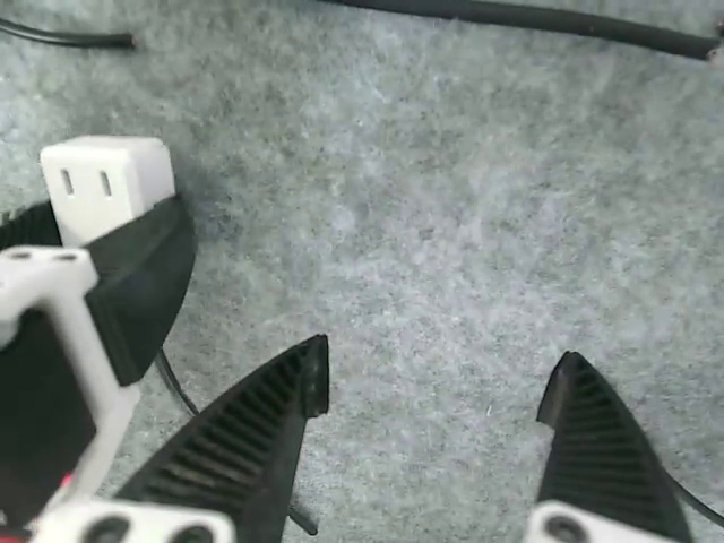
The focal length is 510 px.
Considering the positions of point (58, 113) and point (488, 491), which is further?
point (488, 491)

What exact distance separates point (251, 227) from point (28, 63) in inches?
3.16

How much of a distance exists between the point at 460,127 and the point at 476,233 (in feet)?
0.117

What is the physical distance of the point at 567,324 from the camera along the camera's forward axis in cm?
18.5

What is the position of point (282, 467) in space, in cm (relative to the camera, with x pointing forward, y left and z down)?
(9.7, 1.4, 3.8)

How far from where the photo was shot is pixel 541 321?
0.605 ft

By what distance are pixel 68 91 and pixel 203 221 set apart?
2.14 inches

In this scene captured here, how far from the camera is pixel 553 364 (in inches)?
7.58

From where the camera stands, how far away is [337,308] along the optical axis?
0.610 ft

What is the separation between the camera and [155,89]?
0.154 metres

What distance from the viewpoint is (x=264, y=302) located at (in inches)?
7.33

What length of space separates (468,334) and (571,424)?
0.290 ft

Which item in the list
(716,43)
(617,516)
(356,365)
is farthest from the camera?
(356,365)

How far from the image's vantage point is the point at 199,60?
150mm

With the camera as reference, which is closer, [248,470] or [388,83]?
[248,470]

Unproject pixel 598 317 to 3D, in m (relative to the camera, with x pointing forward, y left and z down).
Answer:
(0.183, -0.086, 0.018)

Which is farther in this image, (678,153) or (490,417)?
(490,417)

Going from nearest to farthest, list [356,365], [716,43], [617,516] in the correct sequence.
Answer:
[617,516]
[716,43]
[356,365]

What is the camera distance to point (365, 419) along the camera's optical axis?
0.209m

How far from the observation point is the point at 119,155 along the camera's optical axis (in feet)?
0.468

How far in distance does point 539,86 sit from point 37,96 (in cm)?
15.0

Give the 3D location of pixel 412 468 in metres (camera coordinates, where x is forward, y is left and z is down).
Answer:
(0.220, -0.024, 0.086)

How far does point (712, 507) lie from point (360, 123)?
225mm
